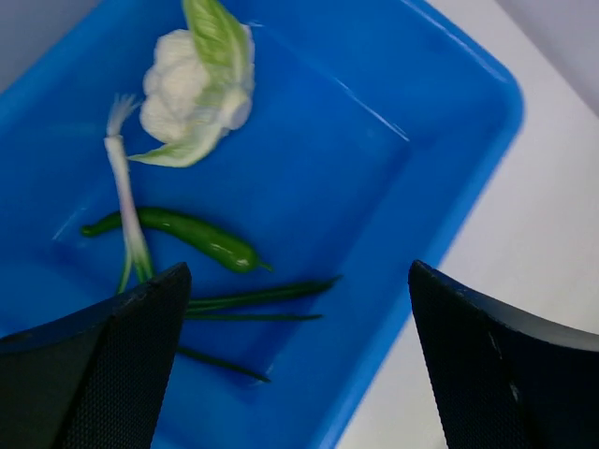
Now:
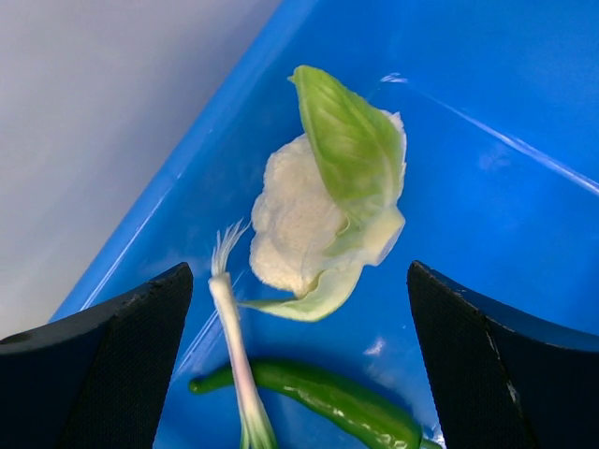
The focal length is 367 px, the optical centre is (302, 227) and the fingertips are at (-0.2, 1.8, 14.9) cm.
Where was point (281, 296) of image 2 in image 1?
[162, 147]
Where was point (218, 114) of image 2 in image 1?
out of view
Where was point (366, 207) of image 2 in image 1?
[223, 75]
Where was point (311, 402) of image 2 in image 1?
[180, 233]
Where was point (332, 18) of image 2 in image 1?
out of view
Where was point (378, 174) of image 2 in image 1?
[230, 52]
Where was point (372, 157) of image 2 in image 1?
[227, 39]
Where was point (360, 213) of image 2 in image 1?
[218, 78]
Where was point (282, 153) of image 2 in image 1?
[168, 36]
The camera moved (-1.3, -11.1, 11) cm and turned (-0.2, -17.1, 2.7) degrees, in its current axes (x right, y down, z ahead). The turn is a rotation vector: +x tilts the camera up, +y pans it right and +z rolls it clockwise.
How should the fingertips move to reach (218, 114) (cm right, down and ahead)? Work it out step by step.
Same point in image 1: out of view, so can't triangulate
Depth: about 17.8 cm
Right of the camera = (x - centre x) * depth / focal length = (218 - 302) * 17.8 / 367 = -4.1 cm
Down from the camera = (y - centre y) * depth / focal length = (114 - 227) * 17.8 / 367 = -5.5 cm
Offset = (right, down, depth) - fingertips = (-4.1, -5.5, 17.8) - (-0.2, 1.8, 14.9) = (-3.9, -7.3, 2.9) cm
Between the fingers? no
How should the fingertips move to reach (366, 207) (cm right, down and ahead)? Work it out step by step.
Same point in image 1: (223, 75)
Lens distortion: small
Without the rotation = (223, 75) rotated by (0.2, 17.1, -2.7) degrees = (327, 78)
Shift in y = 78 - 207 = -129 px
Pixels from centre = 78 - 227 = -149 px
Depth = (focal length * move down - pixels from centre * move ahead) / shift = (367 * (-11.1) - (-149) * 11) / (-129) = (-4073.7 - (-1639)) / (-129) = -2434.7 / (-129) = 18.9 cm
Right of the camera = (x - centre x) * depth / focal length = (366 - 302) * 18.9 / 367 = 3.3 cm
Down from the camera = (y - centre y) * depth / focal length = (207 - 227) * 18.9 / 367 = -1.0 cm
Offset = (right, down, depth) - fingertips = (3.3, -1.0, 18.9) - (-0.2, 1.8, 14.9) = (3.5, -2.8, 4.0) cm
Between the fingers? no
